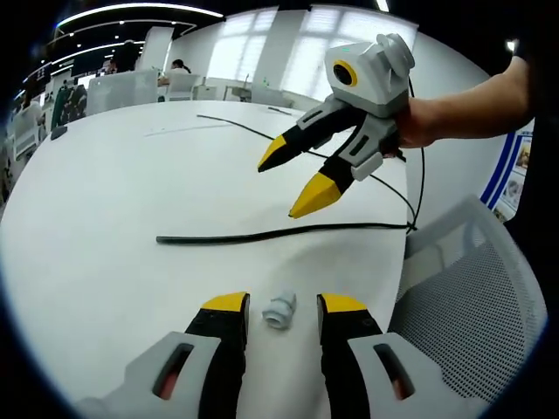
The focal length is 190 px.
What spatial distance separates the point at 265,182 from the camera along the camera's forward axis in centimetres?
30.4

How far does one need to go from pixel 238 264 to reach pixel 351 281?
124 millimetres

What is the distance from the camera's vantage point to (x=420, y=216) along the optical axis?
196.1 cm

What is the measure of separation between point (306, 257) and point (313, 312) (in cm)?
6.6

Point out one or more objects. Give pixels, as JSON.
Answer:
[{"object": "small white cable gland", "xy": [279, 310]}]

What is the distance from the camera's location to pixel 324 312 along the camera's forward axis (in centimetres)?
8.5

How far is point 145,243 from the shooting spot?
14.5 centimetres

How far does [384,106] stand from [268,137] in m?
0.44

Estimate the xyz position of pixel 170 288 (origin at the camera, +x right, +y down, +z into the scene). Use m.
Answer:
(-0.093, 0.064, 0.124)

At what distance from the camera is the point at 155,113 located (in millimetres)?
529

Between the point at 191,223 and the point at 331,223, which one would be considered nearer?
the point at 191,223

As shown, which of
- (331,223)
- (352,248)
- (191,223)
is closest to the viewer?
(191,223)

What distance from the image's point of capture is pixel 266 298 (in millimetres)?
147

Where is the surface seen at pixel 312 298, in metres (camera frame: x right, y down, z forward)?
(0.028, 0.082, 0.160)

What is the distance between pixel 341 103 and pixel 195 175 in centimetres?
23.0

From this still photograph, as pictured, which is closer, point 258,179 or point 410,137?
point 410,137

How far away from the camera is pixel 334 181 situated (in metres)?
0.14

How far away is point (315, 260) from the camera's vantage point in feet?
0.66
